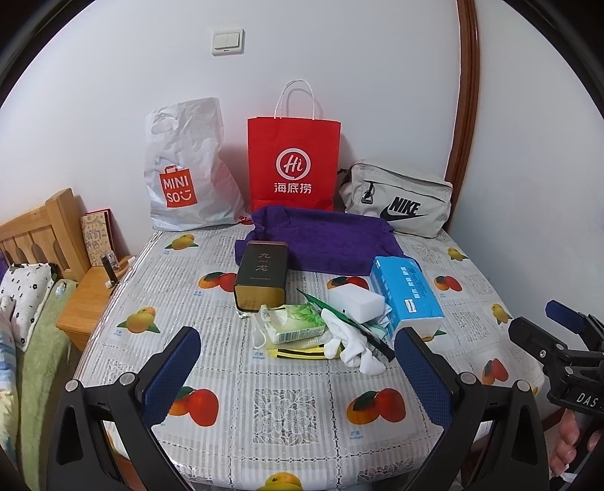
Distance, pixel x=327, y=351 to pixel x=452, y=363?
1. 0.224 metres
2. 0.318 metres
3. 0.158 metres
1.
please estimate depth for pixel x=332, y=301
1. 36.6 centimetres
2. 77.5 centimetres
1.
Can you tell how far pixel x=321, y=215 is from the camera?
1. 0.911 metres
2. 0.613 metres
2.
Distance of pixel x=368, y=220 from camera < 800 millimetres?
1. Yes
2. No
1.
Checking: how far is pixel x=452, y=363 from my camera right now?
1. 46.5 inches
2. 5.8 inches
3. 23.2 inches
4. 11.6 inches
4.
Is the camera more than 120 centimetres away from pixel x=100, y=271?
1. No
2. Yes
1.
